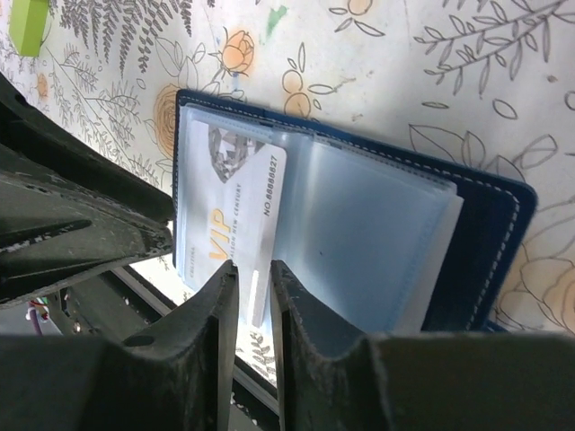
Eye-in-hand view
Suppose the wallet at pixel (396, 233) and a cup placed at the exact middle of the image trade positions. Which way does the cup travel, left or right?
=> right
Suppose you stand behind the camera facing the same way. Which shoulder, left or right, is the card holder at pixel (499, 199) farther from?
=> left
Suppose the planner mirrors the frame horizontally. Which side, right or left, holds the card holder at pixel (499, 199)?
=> left
